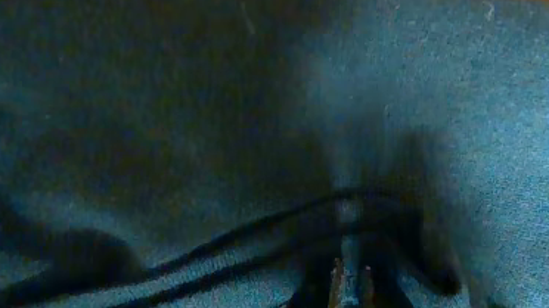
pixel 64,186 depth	9.5 cm
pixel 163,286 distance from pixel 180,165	2.8 cm
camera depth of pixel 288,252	9.9 cm
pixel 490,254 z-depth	9.9 cm
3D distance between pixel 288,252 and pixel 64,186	4.3 cm
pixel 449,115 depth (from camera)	8.5 cm
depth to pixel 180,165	9.2 cm
